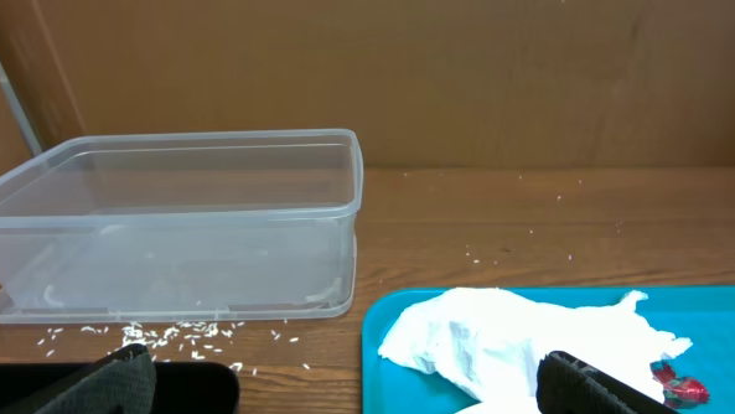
the big teal serving tray seen at [412, 398] lateral offset: 0.04 meters to the right.
the white shallow bowl seen at [518, 413] side relative to gripper (left/right): Right.
the white napkin seen at [477, 335] side relative to gripper (left/right): Right.
